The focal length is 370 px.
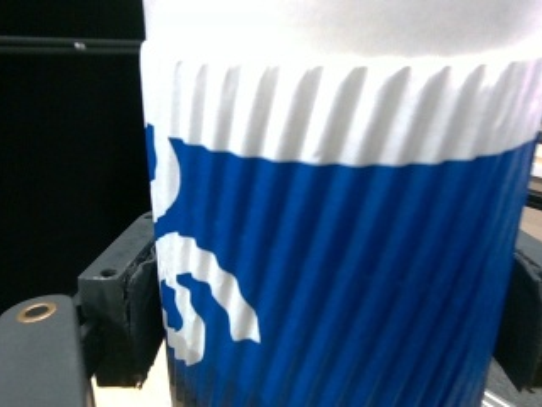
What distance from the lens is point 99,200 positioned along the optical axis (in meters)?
1.29

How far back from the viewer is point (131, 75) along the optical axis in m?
1.21

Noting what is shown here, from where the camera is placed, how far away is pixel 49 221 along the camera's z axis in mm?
1217

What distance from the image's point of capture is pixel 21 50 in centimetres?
94.9

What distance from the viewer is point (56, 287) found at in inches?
51.70

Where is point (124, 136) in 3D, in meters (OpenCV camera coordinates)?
(-0.500, -0.229, 1.271)

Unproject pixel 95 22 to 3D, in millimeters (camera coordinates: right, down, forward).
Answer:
(-514, -530, 1089)

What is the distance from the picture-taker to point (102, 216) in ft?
4.33

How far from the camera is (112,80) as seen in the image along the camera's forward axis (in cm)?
118.2

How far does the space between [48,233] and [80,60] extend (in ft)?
1.85

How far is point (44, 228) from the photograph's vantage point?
47.83 inches

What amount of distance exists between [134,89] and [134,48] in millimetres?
143

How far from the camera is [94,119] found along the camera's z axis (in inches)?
46.86

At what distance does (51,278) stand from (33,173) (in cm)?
38.4

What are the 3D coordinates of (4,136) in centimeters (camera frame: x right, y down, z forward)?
(-75.7, -19.0, 106.1)
